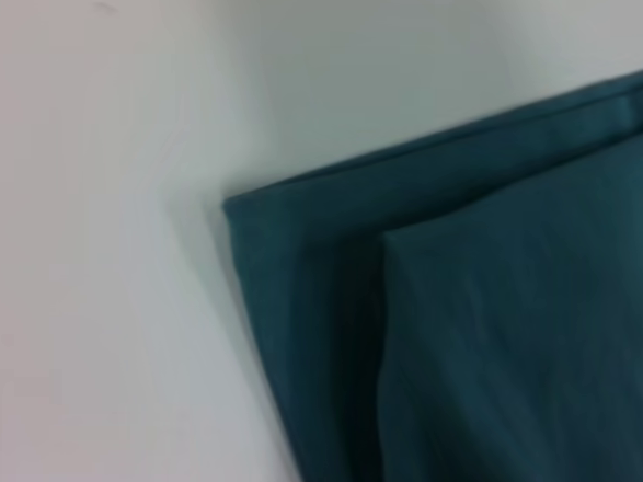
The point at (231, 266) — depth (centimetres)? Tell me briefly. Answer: Close to 18.3 cm.
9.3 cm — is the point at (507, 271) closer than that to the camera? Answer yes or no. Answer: no
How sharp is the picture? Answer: Rather blurry and soft.
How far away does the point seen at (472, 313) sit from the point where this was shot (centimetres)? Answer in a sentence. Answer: The camera is 19.3 cm from the point seen at (472, 313).
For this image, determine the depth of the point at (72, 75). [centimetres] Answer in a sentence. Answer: That's 17.4 cm.
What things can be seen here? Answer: A dark teal piece of folded fabric lies on a plain pale surface.
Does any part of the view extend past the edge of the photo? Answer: Yes, the main item runs out of the frame.
